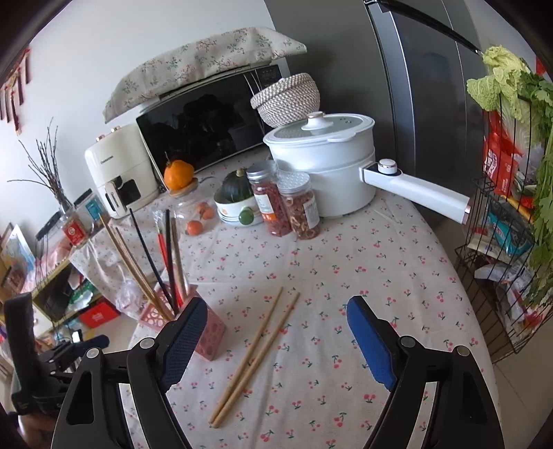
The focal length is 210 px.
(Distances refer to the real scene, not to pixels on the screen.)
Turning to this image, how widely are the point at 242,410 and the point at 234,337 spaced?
115 mm

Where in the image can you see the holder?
[207,340]

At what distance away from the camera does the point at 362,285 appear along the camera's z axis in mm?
301

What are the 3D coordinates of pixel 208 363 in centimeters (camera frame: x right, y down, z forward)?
(-10.2, 17.7, 26.5)

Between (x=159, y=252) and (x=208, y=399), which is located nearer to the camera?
(x=208, y=399)

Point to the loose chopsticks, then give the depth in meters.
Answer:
(260,358), 0.254 meters

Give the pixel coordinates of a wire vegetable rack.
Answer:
(501,258)

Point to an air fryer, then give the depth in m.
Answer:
(117,173), 0.509 m

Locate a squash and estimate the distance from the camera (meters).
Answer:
(236, 187), 0.460 meters

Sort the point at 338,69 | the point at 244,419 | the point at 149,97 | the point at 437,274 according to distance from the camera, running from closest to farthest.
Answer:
the point at 244,419 → the point at 437,274 → the point at 149,97 → the point at 338,69

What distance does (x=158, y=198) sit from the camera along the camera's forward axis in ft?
2.067

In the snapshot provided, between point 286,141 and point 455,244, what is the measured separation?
2.333ft

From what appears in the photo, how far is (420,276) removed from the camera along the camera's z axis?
0.274 meters

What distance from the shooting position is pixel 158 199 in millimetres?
620

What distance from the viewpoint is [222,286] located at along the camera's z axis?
1.231 ft

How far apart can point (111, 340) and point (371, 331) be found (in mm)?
1139

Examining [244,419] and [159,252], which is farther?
[159,252]

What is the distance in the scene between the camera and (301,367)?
0.767 ft

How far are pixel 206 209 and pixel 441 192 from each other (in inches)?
21.51

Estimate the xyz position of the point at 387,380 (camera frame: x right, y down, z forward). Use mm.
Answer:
(41, 52, 60)

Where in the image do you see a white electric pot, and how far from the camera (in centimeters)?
(321,165), 34.6 centimeters

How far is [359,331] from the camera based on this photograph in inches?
3.72

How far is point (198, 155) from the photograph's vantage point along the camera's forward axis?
557 mm
